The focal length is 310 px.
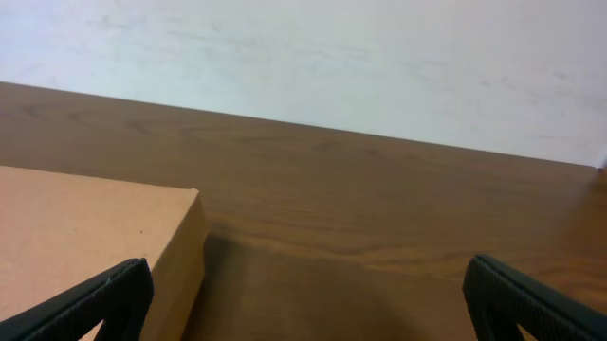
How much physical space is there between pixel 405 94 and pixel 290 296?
439 millimetres

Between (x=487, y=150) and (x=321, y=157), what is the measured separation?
35.7cm

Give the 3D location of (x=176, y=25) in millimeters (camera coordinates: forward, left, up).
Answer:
(538, 218, 254)

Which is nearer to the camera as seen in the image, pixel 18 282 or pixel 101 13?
pixel 18 282

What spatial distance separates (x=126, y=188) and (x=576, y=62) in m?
0.70

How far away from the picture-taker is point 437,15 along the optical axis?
1.662 ft

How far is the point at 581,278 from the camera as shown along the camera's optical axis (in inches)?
13.40

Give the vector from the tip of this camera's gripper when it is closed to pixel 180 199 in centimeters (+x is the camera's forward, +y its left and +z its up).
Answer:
(12.9, 8.7, 1.3)

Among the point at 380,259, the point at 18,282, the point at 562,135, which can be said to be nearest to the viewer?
the point at 18,282

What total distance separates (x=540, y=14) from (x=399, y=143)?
0.30 meters

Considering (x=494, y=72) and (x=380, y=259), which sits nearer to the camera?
(x=380, y=259)

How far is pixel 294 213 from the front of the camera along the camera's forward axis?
0.38m

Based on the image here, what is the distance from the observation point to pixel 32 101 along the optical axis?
1.829ft

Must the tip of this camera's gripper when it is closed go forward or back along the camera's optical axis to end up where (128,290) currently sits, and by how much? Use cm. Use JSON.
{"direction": "back", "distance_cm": 2.2}

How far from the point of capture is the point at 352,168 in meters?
0.49

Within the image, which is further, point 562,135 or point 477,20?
point 562,135

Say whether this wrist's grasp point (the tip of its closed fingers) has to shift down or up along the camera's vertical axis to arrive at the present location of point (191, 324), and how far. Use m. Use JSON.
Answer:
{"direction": "down", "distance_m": 0.090}

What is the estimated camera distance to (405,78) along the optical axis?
558mm

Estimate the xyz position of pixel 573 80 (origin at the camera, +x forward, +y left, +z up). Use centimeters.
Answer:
(53.9, -48.2, 15.6)

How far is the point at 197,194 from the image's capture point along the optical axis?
9.17 inches

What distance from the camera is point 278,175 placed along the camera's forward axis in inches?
17.63

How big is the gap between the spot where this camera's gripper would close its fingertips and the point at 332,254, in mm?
243

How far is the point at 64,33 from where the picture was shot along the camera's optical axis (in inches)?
22.16

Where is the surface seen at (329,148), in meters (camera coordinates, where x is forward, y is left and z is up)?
(0.543, -0.051, 0.037)

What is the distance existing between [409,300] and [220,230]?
206 mm

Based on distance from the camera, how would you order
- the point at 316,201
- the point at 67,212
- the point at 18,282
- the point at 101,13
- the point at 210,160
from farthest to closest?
1. the point at 101,13
2. the point at 210,160
3. the point at 316,201
4. the point at 67,212
5. the point at 18,282
